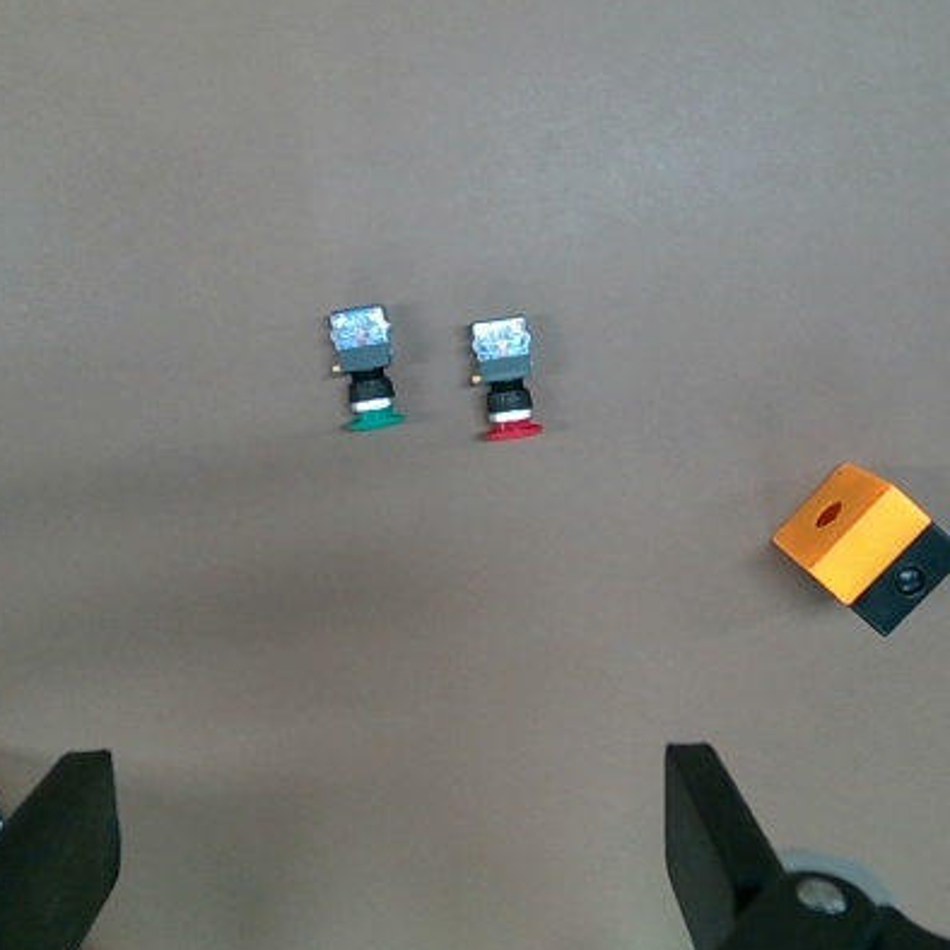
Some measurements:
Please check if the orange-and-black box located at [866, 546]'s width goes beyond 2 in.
yes
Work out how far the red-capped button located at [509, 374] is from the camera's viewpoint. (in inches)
approximately 23.3 in
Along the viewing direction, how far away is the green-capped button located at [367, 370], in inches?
approximately 23.7 in
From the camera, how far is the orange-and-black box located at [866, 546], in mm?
approximately 556 mm
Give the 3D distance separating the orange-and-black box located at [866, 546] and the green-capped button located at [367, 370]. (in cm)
approximately 32.4 cm
